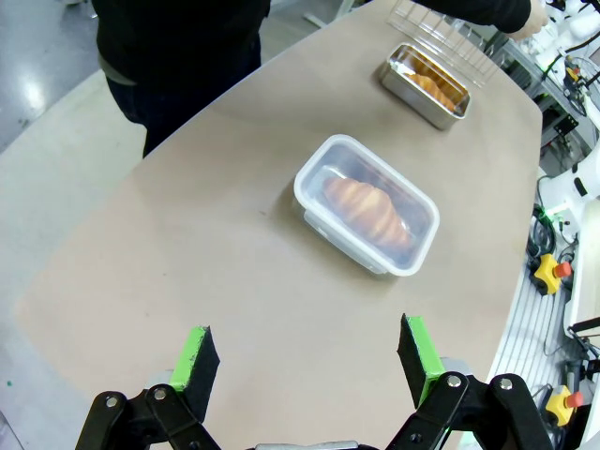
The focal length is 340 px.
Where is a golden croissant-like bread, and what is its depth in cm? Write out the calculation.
Location: (366, 208)
Edge pixels: (325, 181), (409, 238)
Span in pixels = √((409 - 325)² + (238 - 181)²) = 102 px
Physical span ≈ 13.9 cm
Distance from the camera = focal length × physical span / span in pixels = 340 × 13.9 / 102 = 46.3 cm
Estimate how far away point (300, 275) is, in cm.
42.2
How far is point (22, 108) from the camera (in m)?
1.248
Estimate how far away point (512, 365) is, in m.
0.629
